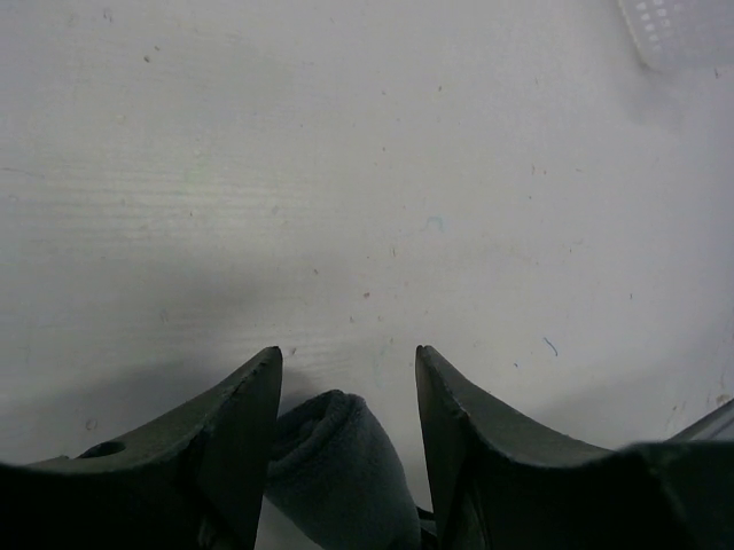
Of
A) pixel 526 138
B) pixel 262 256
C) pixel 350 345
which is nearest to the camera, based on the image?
pixel 262 256

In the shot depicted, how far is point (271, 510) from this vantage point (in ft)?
0.693

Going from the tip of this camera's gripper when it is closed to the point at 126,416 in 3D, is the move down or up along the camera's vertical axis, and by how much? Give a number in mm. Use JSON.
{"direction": "down", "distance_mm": 30}

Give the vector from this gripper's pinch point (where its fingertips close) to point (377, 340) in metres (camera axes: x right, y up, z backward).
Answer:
(0.010, -0.010, -0.098)

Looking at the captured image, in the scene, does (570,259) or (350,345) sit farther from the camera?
(570,259)

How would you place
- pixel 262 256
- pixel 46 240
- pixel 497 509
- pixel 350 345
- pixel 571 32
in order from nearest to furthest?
pixel 497 509, pixel 46 240, pixel 262 256, pixel 350 345, pixel 571 32

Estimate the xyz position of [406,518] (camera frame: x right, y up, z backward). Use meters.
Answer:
(0.016, -0.117, -0.217)

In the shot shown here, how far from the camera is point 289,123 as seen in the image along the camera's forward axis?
0.697 feet

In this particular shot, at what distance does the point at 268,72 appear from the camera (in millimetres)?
206

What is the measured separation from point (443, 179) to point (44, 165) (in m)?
0.197

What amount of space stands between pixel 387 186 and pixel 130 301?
0.140 meters

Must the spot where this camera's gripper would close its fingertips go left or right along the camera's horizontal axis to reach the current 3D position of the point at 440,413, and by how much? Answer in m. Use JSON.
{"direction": "right", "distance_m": 0.023}

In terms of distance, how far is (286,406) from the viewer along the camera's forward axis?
21.4 cm

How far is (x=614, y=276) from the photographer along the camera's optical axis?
399 mm

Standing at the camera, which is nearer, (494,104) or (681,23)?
(494,104)

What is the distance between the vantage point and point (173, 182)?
0.183m

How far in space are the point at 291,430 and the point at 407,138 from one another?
0.169 m

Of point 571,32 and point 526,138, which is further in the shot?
point 571,32

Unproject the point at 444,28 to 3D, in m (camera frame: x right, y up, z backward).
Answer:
(0.043, 0.153, -0.270)

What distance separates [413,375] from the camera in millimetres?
261

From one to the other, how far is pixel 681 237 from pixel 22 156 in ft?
1.857

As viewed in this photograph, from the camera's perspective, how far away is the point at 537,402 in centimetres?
33.5

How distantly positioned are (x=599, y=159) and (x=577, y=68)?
7.7 cm

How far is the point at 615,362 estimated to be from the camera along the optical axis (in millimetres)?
404

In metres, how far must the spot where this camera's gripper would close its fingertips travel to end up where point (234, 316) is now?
0.075

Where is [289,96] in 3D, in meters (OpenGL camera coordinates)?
(-0.040, 0.087, -0.212)

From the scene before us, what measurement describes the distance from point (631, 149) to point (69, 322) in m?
0.451
